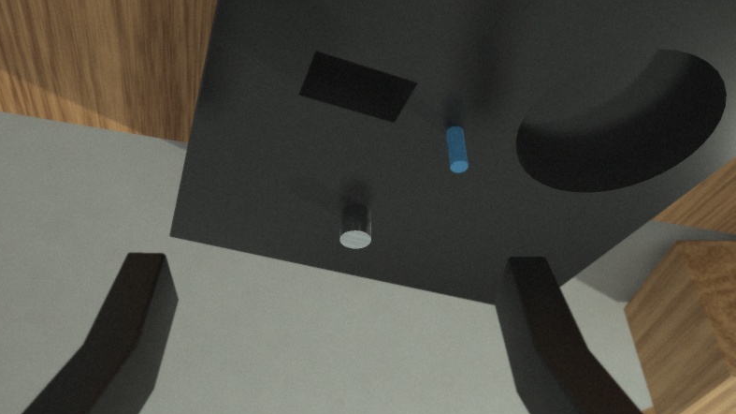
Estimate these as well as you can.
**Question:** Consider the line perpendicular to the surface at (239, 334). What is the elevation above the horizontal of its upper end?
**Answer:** 90 degrees

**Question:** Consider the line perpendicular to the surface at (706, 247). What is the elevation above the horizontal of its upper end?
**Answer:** 0 degrees

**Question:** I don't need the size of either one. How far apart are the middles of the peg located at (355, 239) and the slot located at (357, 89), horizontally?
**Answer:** 45 mm

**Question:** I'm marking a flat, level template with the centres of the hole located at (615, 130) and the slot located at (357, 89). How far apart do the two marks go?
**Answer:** 62 mm

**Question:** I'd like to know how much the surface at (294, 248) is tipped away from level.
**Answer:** 0 degrees

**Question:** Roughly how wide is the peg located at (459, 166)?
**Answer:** 4 mm

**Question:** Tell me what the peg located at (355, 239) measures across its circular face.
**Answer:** 9 mm

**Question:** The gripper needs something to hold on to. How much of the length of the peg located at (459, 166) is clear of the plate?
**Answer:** 11 mm

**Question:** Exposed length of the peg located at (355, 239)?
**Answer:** 9 mm

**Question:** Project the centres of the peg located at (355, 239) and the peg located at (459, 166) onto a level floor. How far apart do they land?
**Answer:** 40 mm

